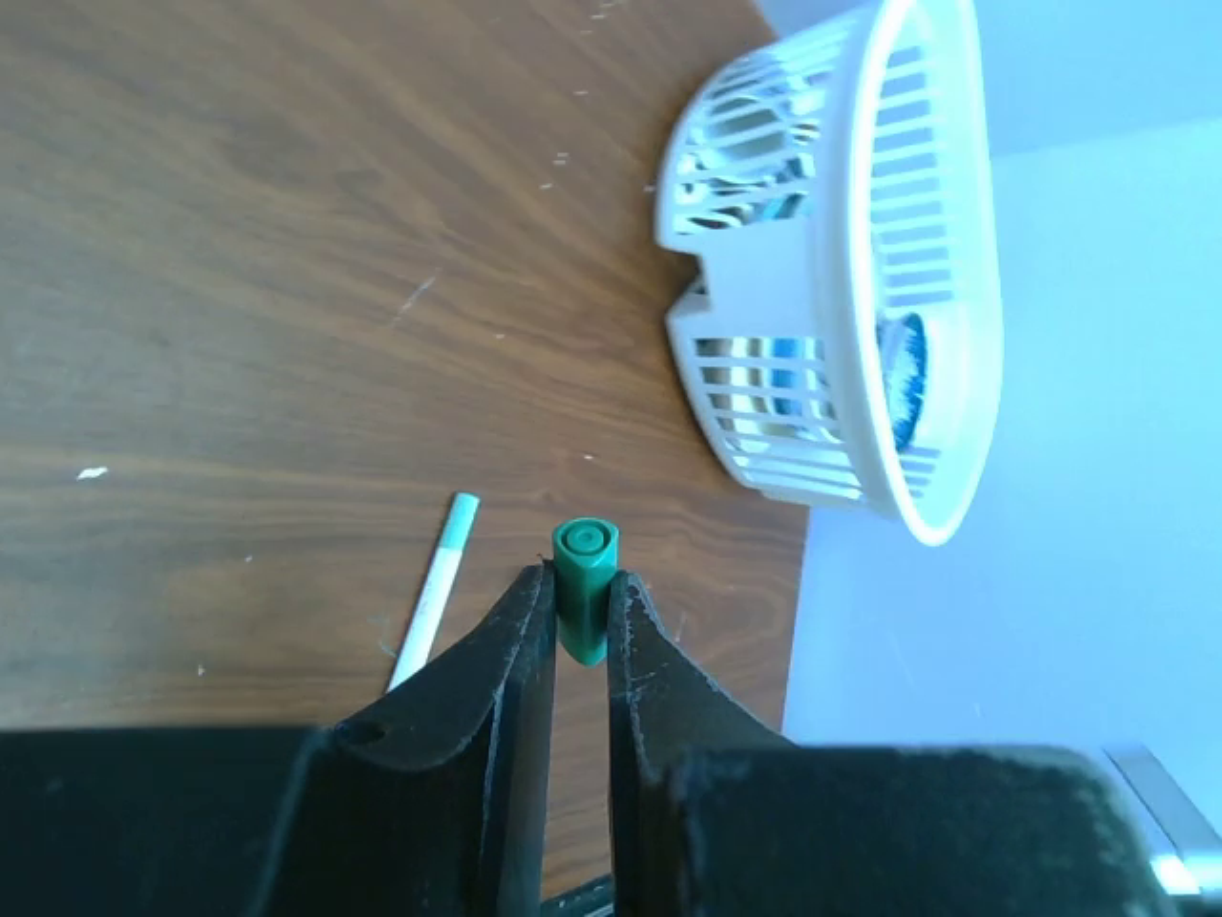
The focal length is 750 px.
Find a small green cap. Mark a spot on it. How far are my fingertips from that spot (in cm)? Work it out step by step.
Where the fingertips would meet: at (582, 588), depth ≈ 14.8 cm
Small green cap: at (585, 570), depth ≈ 13.3 cm
Ahead = object depth - fingertip depth = 13.3 - 14.8 = -1.5 cm
Right of the fingertips ≈ 0.1 cm
Down from the fingertips ≈ -0.6 cm
Distance = sqrt(ahead^2 + right^2 + down^2) = sqrt((-1.5)^2 + 0.1^2 + (-0.6)^2) = 1.6 cm
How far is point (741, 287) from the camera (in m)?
0.476
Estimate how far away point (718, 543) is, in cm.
62.5
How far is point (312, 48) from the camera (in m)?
0.317
